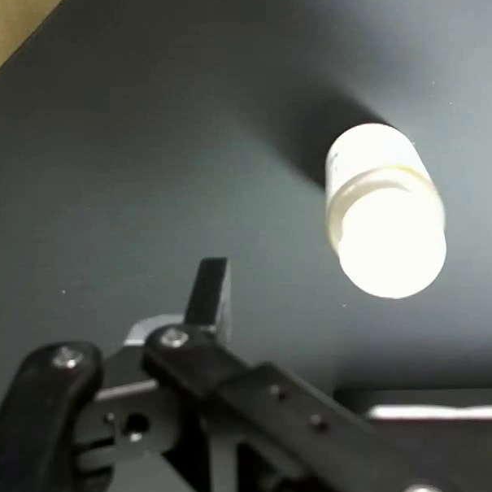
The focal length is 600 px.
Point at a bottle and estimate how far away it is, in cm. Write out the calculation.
Position in the image: (385, 211)
Edges: (326, 214), (443, 208)
Size in the image = √((443 - 326)² + (214 - 208)²) = 117 px
Physical size ≈ 5.0 cm
Depth = focal length · physical size / size in the image = 600 · 5.0 / 117 = 25.6 cm
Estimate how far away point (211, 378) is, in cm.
9.8
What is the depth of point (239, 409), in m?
0.088
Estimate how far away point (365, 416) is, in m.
0.362
